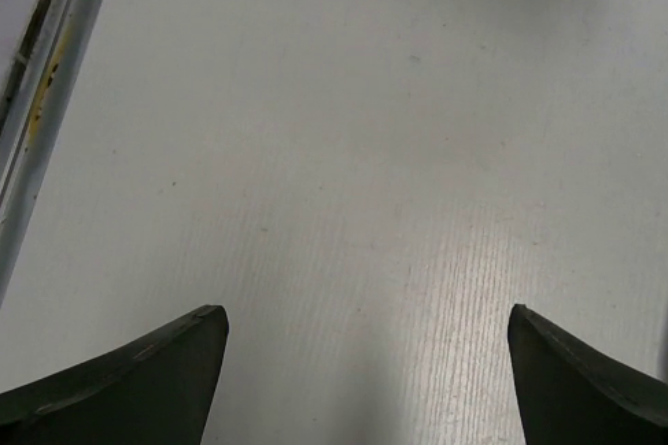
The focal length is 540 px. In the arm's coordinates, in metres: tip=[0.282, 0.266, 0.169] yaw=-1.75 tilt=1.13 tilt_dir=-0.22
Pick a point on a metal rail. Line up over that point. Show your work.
Metal rail: pixel (32, 103)
Going straight down, the gripper lands at: (355, 356)
Error right in the image: about -0.200 m
Error up in the image: about 0.150 m
Image right, in the arm's axes = (cos(yaw), sin(yaw)) = (cos(-1.75), sin(-1.75)) = (-0.178, -0.984)
Image up, in the arm's axes = (-sin(yaw), cos(yaw)) = (0.984, -0.178)
Move = error right * image right + error up * image up = -0.200 * (-0.178, -0.984) + 0.150 * (0.984, -0.178) = (0.183, 0.170) m
New position = tip + move = (0.282, 0.266) + (0.183, 0.170) = (0.465, 0.436) m
Length of the move = sqrt(0.183^2 + 0.170^2) = 0.250 m
Lined up before the move (within 0.02 m)? 0.250 >= 0.02, so no
